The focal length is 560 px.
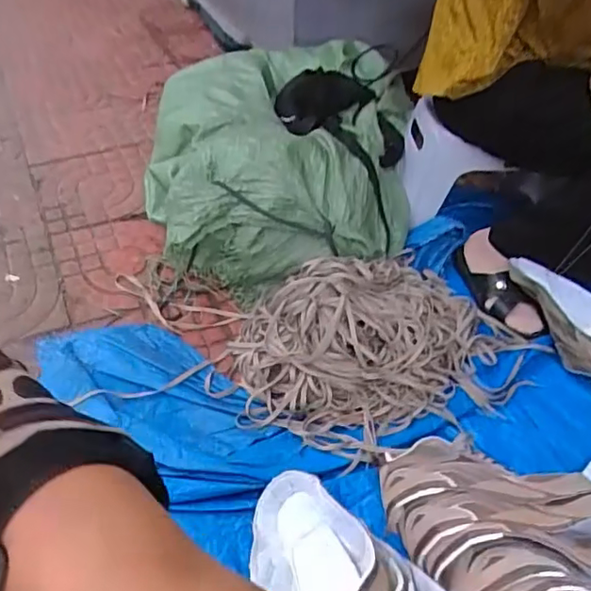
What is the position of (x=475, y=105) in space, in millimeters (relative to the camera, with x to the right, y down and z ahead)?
(287, -304, 942)

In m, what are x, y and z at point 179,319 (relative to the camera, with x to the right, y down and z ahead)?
(-0.210, 0.043, 1.003)

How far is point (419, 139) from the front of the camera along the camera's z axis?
3.582 ft

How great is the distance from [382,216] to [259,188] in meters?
0.23

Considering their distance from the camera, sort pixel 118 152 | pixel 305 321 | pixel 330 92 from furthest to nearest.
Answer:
pixel 118 152, pixel 330 92, pixel 305 321

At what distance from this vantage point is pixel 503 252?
1074 millimetres

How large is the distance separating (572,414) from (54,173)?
3.942ft

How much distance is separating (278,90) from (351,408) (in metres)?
0.66

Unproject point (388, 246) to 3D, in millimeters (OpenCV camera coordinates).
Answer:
(167, -87, 1038)

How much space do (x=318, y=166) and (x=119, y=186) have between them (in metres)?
0.51

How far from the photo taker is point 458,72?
96.6 cm

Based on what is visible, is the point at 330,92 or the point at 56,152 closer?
the point at 330,92

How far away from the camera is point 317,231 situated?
0.96 m

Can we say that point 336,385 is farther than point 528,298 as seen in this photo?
No

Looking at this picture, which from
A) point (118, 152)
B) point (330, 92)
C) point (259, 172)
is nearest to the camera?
point (259, 172)

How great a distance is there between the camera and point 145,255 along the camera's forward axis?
3.681 feet

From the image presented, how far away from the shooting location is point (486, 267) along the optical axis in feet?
3.53

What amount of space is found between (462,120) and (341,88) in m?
0.28

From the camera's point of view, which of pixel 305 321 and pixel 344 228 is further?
pixel 344 228

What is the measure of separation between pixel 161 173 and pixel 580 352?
75.5 cm

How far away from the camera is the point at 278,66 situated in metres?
1.28

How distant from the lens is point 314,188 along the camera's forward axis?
970mm

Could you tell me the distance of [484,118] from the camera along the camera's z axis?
960 mm
